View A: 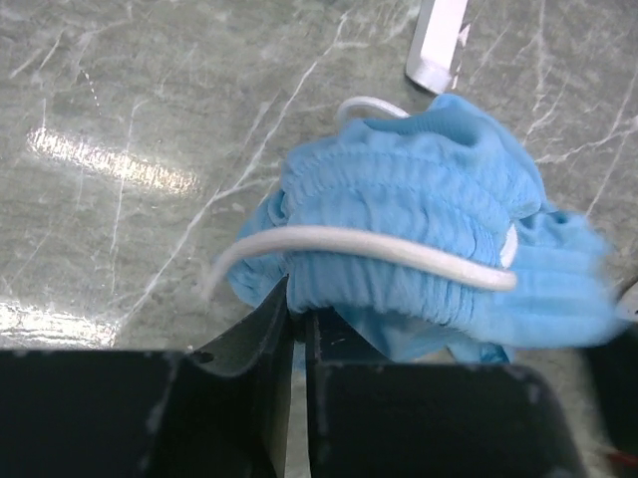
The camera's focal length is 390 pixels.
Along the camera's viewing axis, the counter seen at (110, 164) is 24.2 cm out.
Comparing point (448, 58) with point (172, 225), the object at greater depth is point (448, 58).
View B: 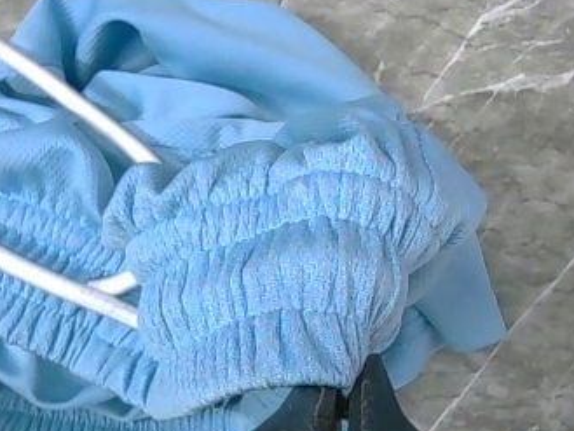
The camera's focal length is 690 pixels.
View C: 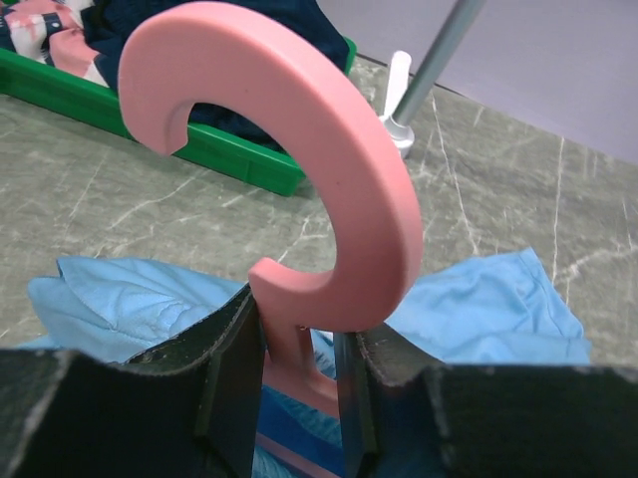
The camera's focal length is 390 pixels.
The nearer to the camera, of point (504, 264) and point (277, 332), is point (277, 332).
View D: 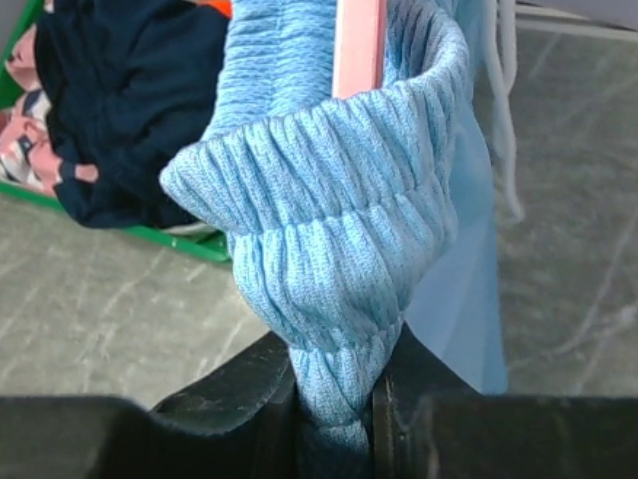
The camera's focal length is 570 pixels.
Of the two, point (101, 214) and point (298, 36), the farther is point (101, 214).
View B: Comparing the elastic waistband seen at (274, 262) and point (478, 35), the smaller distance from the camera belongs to the elastic waistband seen at (274, 262).
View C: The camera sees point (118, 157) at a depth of 38.2 cm.
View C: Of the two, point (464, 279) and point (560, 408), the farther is point (464, 279).
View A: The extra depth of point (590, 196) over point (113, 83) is 14.4 cm.
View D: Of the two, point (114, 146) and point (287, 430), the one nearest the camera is point (287, 430).
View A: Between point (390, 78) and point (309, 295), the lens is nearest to point (309, 295).
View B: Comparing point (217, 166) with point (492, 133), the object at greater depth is point (492, 133).
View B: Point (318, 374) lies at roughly 12.8 cm from the camera.
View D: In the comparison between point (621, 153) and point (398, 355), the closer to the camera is point (398, 355).
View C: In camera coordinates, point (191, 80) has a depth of 7.9 cm.
